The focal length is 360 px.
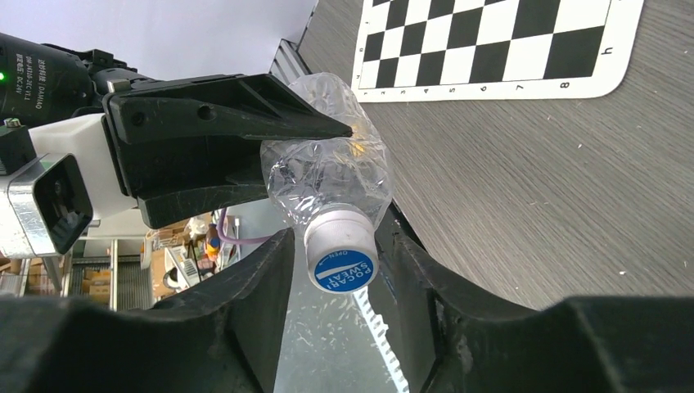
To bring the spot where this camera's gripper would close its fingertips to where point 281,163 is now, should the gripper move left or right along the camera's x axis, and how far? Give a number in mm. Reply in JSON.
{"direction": "left", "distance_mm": 33}

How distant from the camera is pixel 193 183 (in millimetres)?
213

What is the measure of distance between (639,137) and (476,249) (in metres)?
0.152

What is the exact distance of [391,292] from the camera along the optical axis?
41.6 centimetres

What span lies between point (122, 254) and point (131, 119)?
177.99 inches

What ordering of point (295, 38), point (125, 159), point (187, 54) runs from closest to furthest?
point (125, 159) → point (187, 54) → point (295, 38)

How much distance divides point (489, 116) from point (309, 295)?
384mm

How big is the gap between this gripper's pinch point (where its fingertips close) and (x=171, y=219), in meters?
0.118

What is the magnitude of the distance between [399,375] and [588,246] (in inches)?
9.77

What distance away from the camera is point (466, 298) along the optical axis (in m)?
0.077

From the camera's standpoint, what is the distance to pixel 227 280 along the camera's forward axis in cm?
9.0

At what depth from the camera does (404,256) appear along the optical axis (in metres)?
0.112

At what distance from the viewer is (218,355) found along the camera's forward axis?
65 millimetres

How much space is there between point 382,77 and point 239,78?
274 mm

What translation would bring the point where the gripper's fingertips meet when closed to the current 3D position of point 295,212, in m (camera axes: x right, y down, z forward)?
(-0.024, -0.009, 0.029)

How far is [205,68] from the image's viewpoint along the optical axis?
69.4cm

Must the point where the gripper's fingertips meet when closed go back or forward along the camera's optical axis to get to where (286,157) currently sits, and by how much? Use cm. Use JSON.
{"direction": "forward", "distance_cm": 4.4}

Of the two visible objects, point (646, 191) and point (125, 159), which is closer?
point (125, 159)

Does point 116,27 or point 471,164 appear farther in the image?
point 116,27

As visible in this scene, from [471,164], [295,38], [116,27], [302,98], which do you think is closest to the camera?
[302,98]

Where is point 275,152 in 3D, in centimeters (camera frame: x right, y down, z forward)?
(-4.1, -2.5, 19.8)

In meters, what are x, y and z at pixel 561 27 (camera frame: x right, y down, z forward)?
(0.169, -0.136, 0.280)

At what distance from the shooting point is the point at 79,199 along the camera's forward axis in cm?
18.6

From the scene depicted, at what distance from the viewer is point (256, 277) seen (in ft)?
0.302

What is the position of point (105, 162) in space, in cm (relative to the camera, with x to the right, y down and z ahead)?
(-13.5, -1.9, 19.5)

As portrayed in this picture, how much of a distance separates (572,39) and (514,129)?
7.9cm
